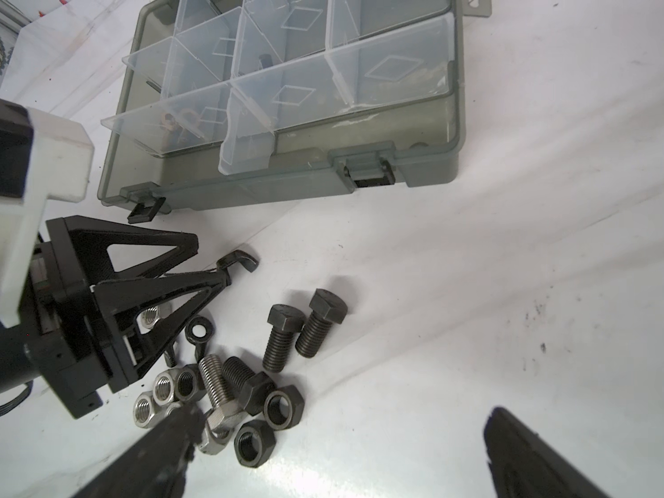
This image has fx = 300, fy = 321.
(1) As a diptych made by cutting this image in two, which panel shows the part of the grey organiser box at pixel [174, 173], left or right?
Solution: Left
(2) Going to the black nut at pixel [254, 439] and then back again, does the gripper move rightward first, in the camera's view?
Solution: No
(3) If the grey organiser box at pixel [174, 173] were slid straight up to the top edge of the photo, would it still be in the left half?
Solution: Yes
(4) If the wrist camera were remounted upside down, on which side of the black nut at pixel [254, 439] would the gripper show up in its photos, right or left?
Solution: Left
